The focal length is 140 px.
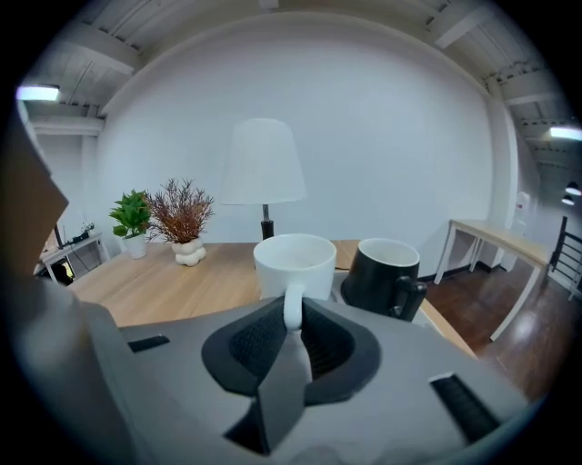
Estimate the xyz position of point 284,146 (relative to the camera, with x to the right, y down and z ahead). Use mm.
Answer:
(-15, -165, 243)

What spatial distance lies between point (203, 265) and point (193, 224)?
13.6cm

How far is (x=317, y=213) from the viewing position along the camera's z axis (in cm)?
100.5

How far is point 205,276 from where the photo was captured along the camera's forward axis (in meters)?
0.34

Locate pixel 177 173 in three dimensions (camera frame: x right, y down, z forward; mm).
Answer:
(-1027, -524, 971)

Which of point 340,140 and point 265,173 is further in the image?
point 340,140

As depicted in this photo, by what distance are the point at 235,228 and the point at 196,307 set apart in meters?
0.89

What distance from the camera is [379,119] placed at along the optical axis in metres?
0.73

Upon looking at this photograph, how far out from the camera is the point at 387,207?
0.94 metres

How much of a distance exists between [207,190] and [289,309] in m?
1.21

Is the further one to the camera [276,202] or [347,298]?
[276,202]

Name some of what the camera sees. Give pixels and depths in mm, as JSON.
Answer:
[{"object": "black cup", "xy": [382, 274], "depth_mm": 112}, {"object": "white cup", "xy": [295, 262], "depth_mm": 143}, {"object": "handle", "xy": [293, 304], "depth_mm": 96}]

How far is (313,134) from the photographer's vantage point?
829 mm

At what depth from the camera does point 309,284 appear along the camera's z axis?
0.10m

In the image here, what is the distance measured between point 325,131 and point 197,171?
3.417ft

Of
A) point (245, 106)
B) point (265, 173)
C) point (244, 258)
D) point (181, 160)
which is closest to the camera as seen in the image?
point (265, 173)

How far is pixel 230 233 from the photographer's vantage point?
3.583 ft

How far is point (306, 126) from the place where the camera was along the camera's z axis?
0.81 m
